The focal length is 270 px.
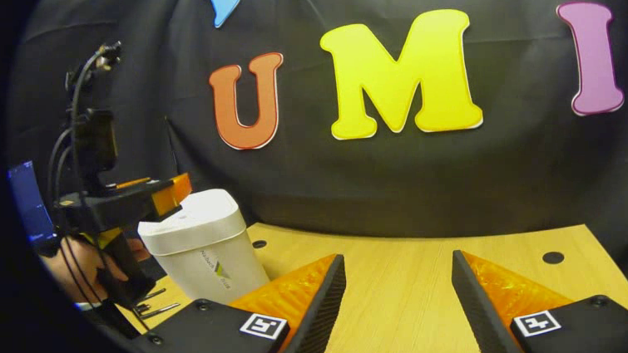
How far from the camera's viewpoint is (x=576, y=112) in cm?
35.3

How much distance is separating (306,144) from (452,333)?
24.26 inches

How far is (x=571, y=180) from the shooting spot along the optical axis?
1.397ft

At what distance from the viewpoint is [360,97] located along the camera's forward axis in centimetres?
60.5

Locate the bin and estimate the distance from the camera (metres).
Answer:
[203,243], 0.443 metres

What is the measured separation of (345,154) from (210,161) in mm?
550

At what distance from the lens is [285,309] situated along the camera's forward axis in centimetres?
10.4

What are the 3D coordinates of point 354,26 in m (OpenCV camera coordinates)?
(0.076, -0.413, 0.555)

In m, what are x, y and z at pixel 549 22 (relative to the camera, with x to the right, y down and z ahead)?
(0.487, -0.380, 0.310)

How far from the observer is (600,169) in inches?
14.42

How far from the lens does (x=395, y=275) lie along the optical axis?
59.2 cm

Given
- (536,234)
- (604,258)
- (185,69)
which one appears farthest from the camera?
(185,69)

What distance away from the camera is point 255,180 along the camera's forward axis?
2.811 feet

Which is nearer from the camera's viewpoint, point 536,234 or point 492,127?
point 492,127

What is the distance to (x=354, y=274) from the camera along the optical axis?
633 millimetres

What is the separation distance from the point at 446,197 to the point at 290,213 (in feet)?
1.597

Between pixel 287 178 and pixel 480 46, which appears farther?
pixel 287 178

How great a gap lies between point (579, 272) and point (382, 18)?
0.849 metres
